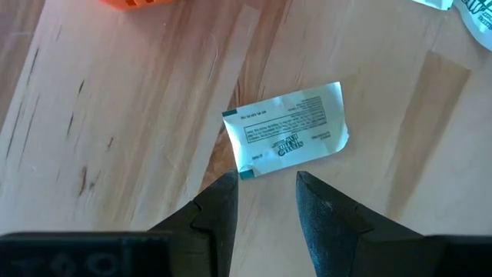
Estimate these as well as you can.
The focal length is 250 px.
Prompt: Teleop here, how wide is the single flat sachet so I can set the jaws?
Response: 3.5 centimeters

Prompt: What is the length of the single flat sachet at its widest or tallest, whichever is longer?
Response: 6.0 centimeters

